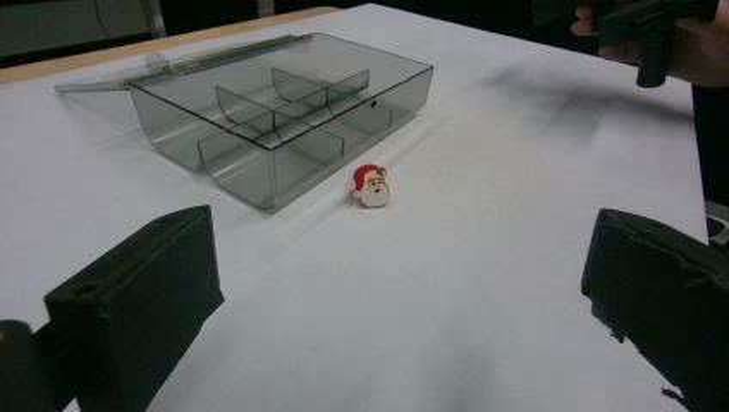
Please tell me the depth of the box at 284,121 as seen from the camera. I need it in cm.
26.8 cm
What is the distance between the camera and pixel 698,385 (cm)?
6.1 cm
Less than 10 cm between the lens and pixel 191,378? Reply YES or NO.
NO
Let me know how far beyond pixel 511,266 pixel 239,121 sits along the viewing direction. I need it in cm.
8.4 cm
